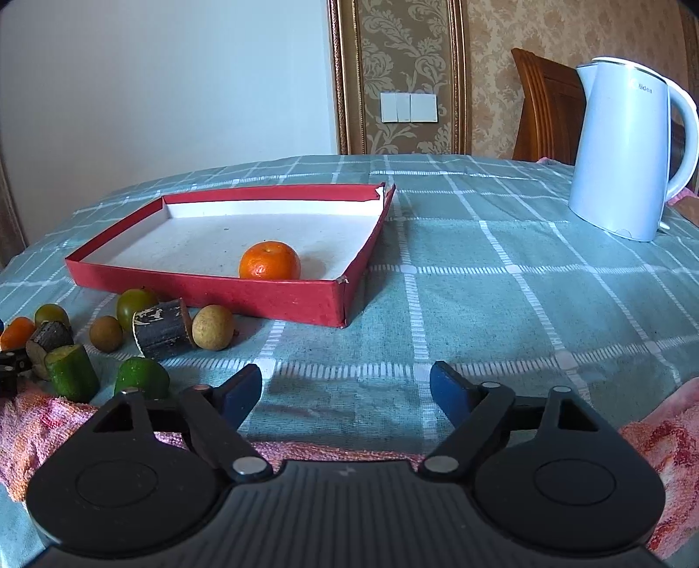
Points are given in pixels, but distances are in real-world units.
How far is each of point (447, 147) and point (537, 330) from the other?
888mm

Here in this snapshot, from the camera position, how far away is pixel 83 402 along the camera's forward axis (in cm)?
14.5

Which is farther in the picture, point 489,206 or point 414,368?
point 489,206

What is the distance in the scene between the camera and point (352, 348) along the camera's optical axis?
0.187m

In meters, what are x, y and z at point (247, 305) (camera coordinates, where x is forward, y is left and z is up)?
(0.207, 0.064, -0.009)

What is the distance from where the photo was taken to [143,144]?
0.787m

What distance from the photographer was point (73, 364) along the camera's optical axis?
14.3 cm

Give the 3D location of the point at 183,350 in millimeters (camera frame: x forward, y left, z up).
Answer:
(182, 101, -36)

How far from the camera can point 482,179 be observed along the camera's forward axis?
0.480 metres

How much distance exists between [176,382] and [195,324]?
0.037m

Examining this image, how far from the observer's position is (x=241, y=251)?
0.982 feet

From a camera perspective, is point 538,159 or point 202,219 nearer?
point 202,219

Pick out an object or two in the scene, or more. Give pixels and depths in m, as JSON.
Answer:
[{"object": "flat red cardboard box", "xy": [210, 291], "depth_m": 0.207}]

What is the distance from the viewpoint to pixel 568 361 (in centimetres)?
16.1

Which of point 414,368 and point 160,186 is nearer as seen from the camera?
point 414,368

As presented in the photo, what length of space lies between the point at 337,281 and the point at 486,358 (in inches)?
3.78

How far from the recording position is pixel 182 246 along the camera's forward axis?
32.1 centimetres

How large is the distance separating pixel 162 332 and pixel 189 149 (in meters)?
0.884
